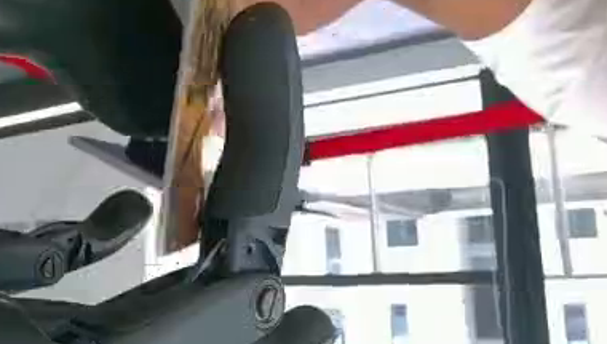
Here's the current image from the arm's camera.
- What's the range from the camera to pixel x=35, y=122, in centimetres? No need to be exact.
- 344 centimetres
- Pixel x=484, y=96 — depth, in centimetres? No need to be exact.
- 341 centimetres
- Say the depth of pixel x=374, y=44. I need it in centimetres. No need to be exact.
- 342 centimetres
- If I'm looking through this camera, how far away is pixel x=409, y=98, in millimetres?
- 3663 millimetres
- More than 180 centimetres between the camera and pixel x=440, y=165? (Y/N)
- Y
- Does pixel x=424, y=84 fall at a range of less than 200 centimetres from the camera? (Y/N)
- N
